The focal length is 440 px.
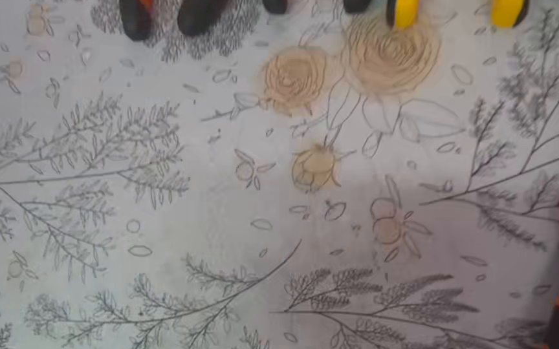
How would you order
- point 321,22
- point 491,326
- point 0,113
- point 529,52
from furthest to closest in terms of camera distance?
1. point 0,113
2. point 321,22
3. point 529,52
4. point 491,326

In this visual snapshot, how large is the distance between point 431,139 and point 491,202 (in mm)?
32

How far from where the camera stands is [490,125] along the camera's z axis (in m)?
0.173

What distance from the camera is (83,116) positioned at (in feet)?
0.713

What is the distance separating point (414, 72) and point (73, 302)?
17.3 centimetres

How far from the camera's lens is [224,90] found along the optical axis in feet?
0.669

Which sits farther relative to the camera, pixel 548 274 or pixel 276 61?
pixel 276 61

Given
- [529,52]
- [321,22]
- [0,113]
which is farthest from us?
[0,113]

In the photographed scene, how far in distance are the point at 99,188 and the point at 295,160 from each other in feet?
0.304

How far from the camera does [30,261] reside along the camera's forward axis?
7.91 inches

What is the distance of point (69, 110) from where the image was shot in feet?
0.723

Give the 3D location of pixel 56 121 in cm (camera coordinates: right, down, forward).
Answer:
(-10.9, -2.3, 22.0)

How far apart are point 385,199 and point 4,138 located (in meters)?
0.189

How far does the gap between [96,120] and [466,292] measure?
0.179m

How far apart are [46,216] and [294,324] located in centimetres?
12.8

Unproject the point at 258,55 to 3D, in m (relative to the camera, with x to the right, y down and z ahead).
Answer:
(-0.009, -0.048, 0.205)

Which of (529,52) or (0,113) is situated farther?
(0,113)

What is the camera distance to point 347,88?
190 mm

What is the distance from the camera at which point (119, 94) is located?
0.217 meters

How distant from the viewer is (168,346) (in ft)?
0.571

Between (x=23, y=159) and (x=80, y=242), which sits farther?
(x=23, y=159)

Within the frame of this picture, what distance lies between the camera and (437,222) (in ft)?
0.542

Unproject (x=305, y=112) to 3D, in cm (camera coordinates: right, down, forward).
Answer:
(1.1, -2.3, 19.2)
